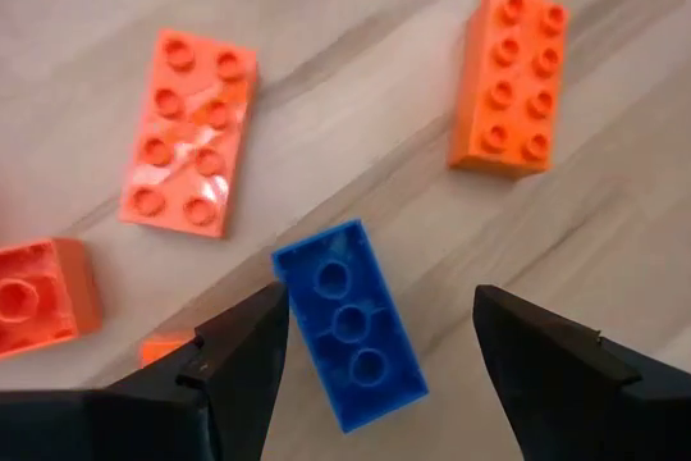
1. If a cloth is pulled across the picture starting from the right edge, which gets covered first: the orange brick located at <177, 196> or the small blue block located at <328, 269>?
the small blue block
2. If a sheet slid horizontally across the camera's lens and covered the orange brick located at <177, 196> before the small blue block located at <328, 269>, which side did it come in from, left or right?
left
